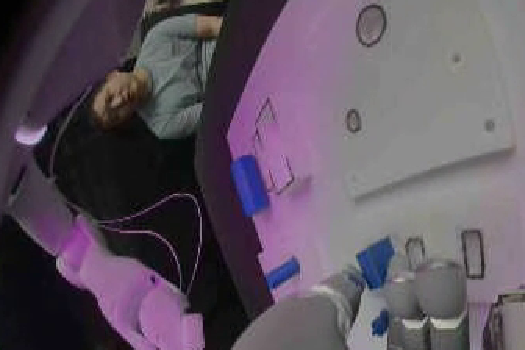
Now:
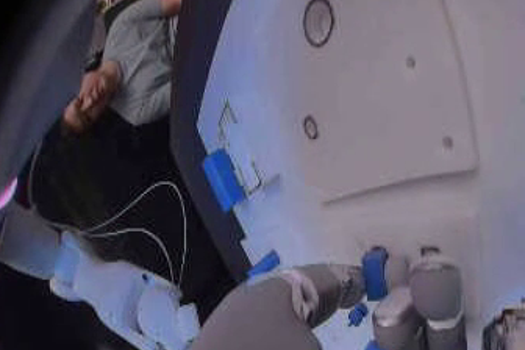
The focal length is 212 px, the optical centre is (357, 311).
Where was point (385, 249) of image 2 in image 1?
[421, 241]
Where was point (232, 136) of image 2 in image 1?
[267, 136]
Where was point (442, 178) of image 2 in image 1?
[480, 165]
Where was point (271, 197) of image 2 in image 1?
[298, 199]
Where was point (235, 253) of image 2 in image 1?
[248, 265]
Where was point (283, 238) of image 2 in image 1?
[305, 242]
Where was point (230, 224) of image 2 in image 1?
[249, 231]
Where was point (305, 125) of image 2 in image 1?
[348, 119]
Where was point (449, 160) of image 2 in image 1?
[490, 141]
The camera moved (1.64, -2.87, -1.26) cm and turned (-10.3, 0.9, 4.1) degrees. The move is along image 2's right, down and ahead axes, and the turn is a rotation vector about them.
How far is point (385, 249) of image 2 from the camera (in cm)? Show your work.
Match in image 1: (421, 241)
Lens distortion: too large to triangulate
Estimated depth ≈ 13.1 cm
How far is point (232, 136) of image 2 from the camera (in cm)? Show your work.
Match in image 1: (267, 136)
Lens distortion: too large to triangulate
Estimated depth ≈ 14.7 cm
